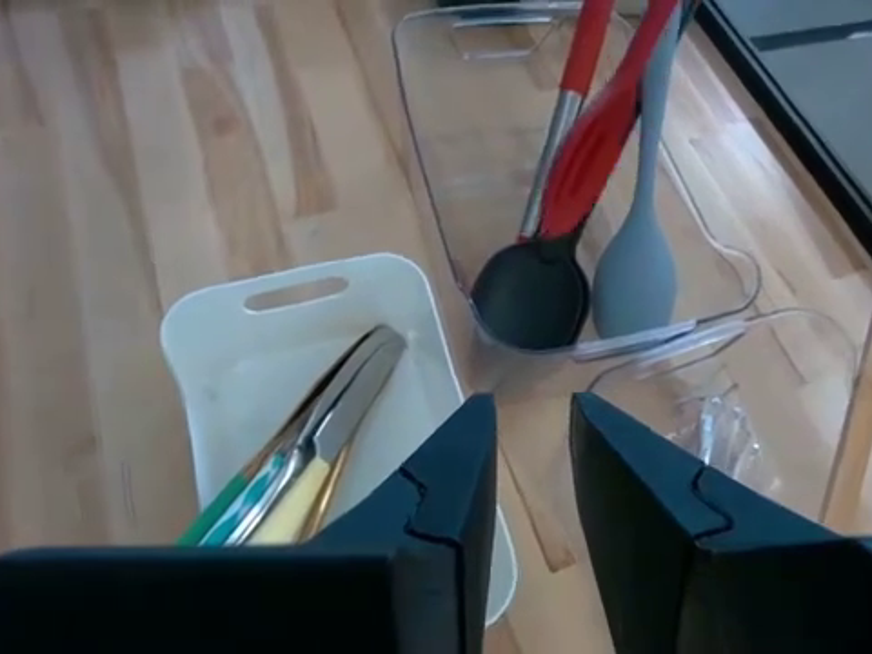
Looking at the image, the wooden stick at (863, 411) is positioned relative to the grey spoon at (633, 289) in this vertical direction: down.
to get centred horizontally in the frame, the white tray at (249, 356) needs to go right.
Compared with the jaws, the grey spoon at (633, 289) is further to the right in the image.
Left/right direction to push the wooden stick at (863, 411) to the grey spoon at (633, 289): left.
